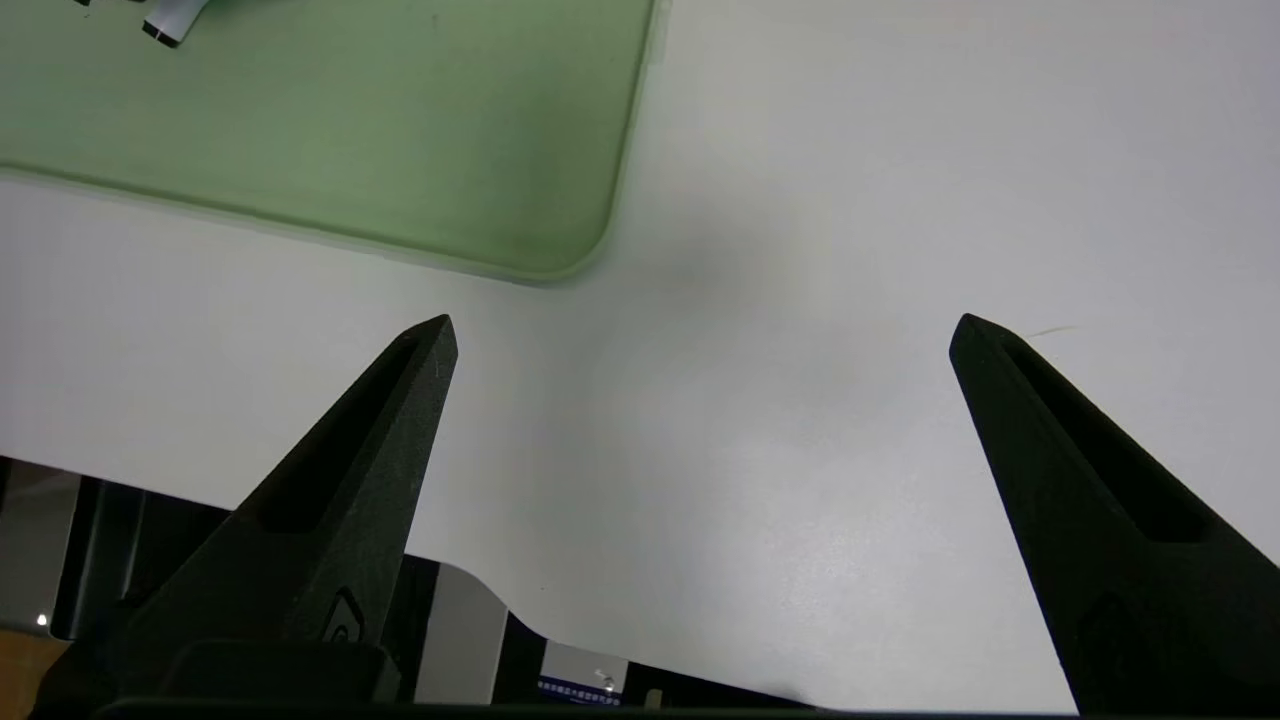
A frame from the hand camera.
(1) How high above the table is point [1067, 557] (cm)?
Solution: 21 cm
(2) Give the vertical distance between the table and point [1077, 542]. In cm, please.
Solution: 22 cm
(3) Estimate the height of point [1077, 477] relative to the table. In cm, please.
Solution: 22 cm
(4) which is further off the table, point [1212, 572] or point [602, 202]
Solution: point [1212, 572]
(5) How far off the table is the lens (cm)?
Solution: 30 cm
